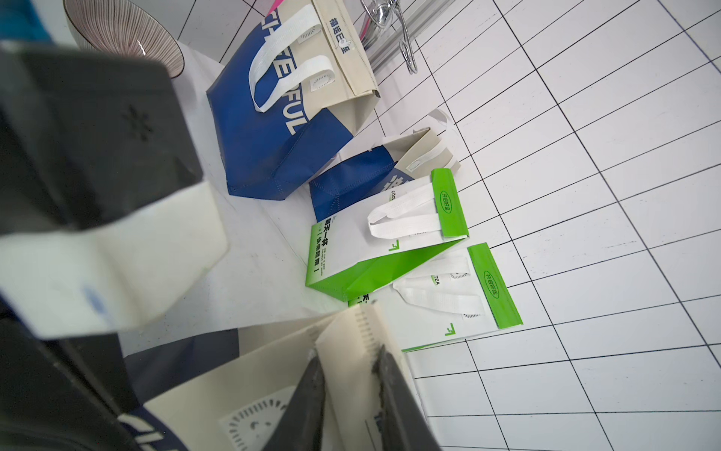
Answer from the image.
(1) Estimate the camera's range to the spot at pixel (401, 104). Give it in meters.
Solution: about 0.656 meters
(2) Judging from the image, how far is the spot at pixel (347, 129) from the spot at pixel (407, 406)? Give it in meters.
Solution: about 0.336 meters
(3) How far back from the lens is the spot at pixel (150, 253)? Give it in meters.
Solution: about 0.053 meters
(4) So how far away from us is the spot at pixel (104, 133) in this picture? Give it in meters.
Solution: about 0.047 meters
